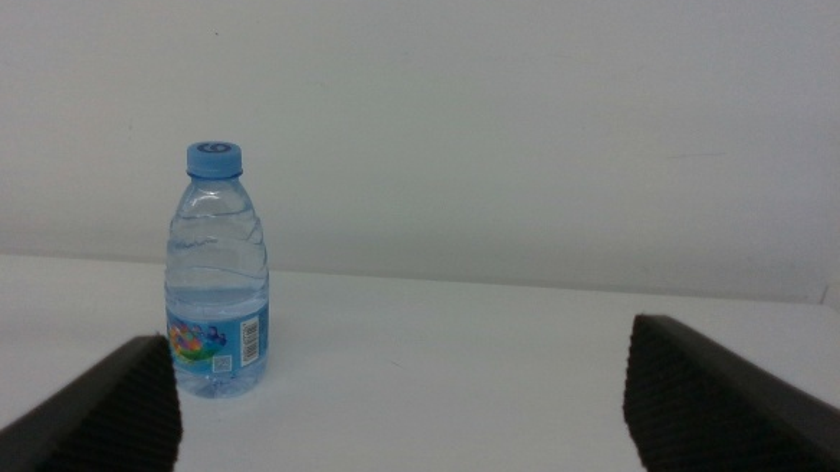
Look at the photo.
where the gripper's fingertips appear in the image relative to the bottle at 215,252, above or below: Below.
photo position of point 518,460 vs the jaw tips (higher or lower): Lower.
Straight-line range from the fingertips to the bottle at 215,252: 32 centimetres.
